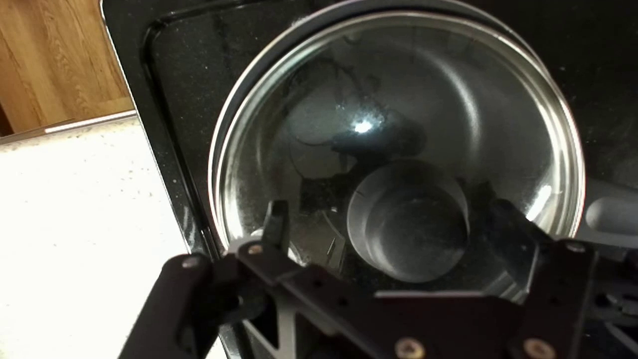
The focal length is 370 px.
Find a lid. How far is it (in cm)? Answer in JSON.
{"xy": [441, 121], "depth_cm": 26.6}
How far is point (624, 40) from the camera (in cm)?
27.2
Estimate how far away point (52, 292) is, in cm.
38.1
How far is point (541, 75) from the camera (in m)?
0.179
